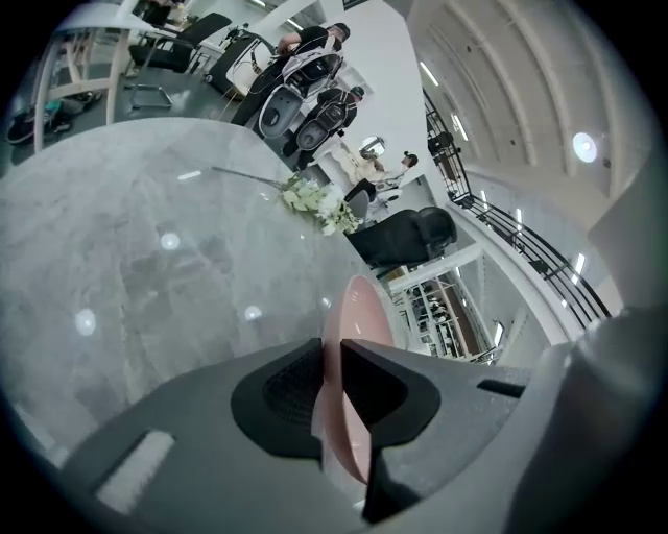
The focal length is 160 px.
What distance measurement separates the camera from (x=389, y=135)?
96.34 inches

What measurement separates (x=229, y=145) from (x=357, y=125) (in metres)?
3.246

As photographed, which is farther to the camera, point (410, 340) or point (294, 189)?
point (410, 340)

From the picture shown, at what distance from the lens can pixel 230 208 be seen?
0.211 meters

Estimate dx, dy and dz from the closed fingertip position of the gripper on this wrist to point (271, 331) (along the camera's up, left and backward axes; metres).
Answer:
(-0.037, 0.087, -0.080)

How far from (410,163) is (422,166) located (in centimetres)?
28.8

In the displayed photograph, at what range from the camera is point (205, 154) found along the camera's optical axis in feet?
0.644

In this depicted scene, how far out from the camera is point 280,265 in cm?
25.4

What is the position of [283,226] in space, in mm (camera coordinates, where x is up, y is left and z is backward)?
(72, 98, -303)

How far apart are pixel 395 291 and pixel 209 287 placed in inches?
156.88

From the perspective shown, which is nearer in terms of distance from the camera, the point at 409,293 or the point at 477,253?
the point at 477,253

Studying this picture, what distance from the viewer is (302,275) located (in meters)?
0.290

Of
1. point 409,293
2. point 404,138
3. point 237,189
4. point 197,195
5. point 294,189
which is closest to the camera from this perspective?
point 197,195

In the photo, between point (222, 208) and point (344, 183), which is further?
point (344, 183)

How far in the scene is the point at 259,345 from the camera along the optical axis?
0.166 meters

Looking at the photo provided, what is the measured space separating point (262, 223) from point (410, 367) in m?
0.279

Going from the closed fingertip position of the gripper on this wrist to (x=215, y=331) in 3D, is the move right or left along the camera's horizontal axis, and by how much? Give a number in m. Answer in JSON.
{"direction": "left", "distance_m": 0.129}

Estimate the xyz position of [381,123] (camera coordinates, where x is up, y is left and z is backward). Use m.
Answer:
(2.638, -0.926, -2.318)

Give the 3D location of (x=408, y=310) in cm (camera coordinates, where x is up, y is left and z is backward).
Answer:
(-112.0, -179.5, -341.1)

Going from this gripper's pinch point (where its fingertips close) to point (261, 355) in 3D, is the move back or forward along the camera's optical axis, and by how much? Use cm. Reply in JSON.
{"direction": "back", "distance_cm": 3.6}

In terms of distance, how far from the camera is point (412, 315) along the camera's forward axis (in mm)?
3330

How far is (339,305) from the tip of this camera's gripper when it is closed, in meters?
0.023

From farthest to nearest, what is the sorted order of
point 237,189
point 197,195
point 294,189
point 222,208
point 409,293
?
point 409,293 → point 294,189 → point 237,189 → point 222,208 → point 197,195

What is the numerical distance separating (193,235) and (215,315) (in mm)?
99

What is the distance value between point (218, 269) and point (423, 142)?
389.0 cm

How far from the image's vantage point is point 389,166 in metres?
2.864

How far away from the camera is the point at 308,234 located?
0.368 m
